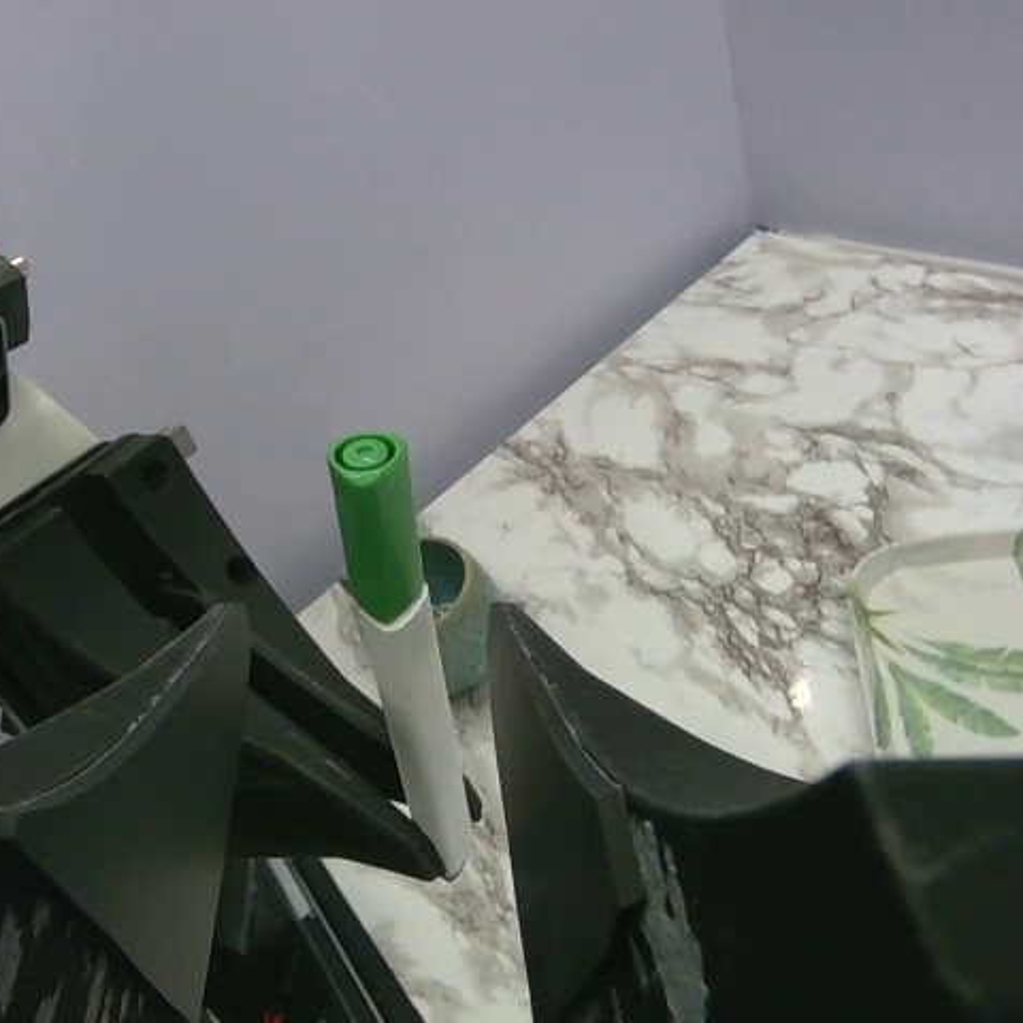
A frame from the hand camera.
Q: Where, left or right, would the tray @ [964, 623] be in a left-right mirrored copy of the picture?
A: left
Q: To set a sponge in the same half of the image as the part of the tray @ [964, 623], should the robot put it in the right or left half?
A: right
